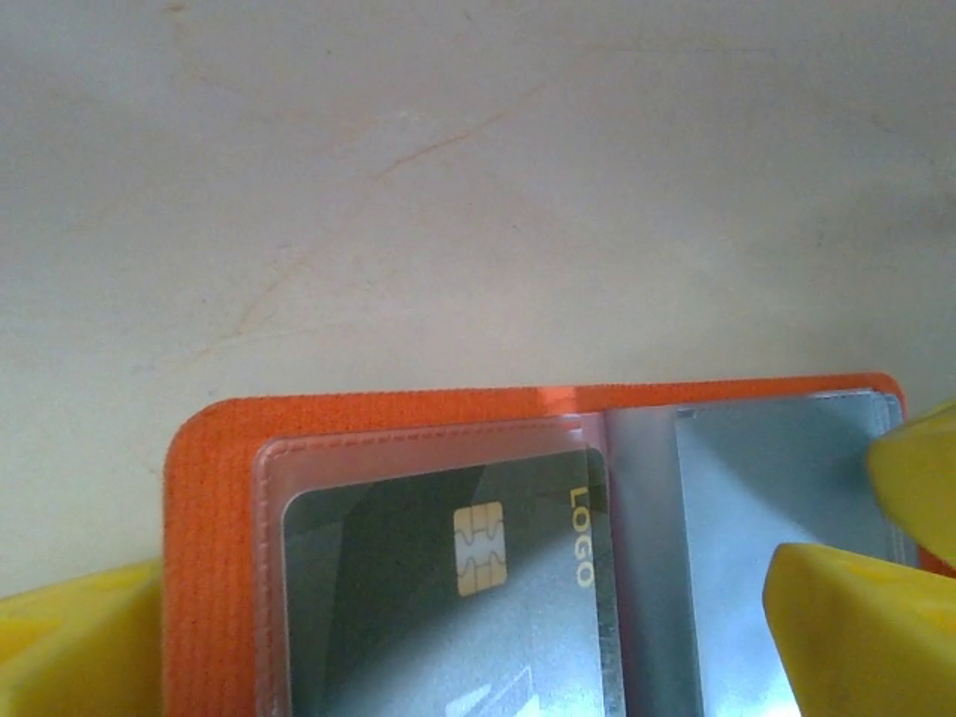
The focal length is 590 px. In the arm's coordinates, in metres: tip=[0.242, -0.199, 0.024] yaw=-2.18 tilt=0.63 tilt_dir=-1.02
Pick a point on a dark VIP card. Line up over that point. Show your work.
Dark VIP card: pixel (450, 593)
Where the gripper would land: (488, 576)
Gap right in the picture ≈ -0.010 m
Gap up in the picture ≈ 0.002 m
Picture right, in the arm's axes = (cos(yaw), sin(yaw)) = (cos(-2.18), sin(-2.18)) = (-0.572, -0.820)
Picture up, in the arm's axes = (-sin(yaw), cos(yaw)) = (0.820, -0.572)
Move = gap right × picture right + gap up × picture up = -0.010 × (-0.572, -0.820) + 0.002 × (0.820, -0.572) = (0.007, 0.007) m
Target = tip + move = (0.242, -0.199) + (0.007, 0.007) = (0.249, -0.192) m
Length of the move = √(0.007² + 0.007²) = 0.010 m
Already lined up (within 0.02 m)? 0.010 < 0.02, so yes
